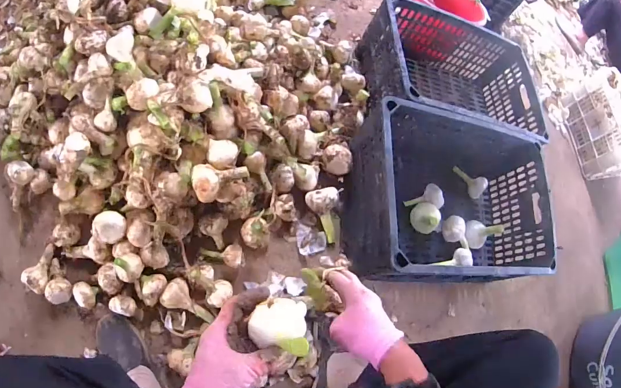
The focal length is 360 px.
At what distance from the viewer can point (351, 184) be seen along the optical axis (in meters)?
0.737

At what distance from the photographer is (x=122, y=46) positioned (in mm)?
532

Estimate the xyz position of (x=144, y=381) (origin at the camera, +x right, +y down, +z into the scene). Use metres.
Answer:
(-0.259, 0.304, 0.472)

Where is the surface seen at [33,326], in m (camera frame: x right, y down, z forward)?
(-0.547, 0.266, 0.518)

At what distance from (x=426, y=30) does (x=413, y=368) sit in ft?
2.563

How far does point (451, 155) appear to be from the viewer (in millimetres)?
804

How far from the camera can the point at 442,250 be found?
0.774 meters

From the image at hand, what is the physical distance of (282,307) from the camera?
34.4cm

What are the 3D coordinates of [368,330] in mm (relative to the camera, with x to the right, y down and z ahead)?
(69, 151, 377)

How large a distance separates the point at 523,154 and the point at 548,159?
542 millimetres

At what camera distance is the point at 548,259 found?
0.633 meters

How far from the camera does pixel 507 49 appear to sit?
838mm

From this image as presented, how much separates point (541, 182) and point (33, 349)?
115.7cm

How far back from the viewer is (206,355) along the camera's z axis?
0.994 feet

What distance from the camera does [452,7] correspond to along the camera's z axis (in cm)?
88.3

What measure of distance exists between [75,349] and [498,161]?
1021 millimetres

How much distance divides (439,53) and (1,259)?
120.0 centimetres
